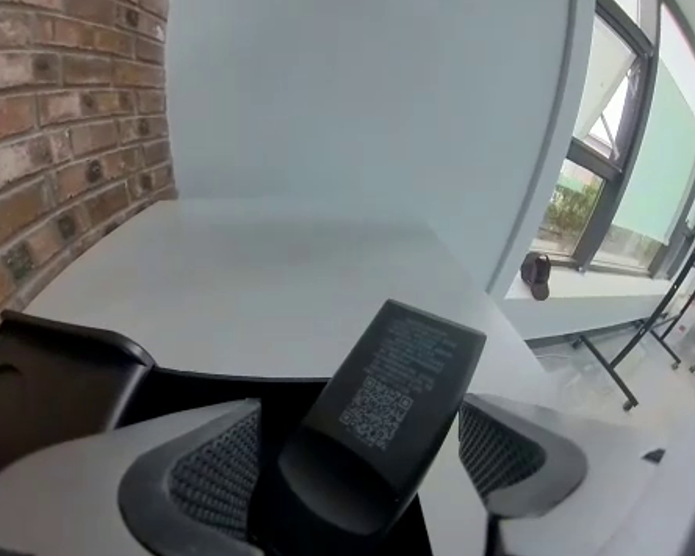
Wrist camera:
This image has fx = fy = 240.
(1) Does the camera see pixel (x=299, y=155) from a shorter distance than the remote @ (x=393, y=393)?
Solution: No.
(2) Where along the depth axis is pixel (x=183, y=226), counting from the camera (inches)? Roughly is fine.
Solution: 15 inches.
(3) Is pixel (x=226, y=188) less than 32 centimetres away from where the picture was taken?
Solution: No.
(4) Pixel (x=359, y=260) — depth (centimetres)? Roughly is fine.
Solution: 32 centimetres.
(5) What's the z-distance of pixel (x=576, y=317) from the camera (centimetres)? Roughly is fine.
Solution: 113 centimetres.
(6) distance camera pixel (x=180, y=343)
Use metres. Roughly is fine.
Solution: 0.18 metres.
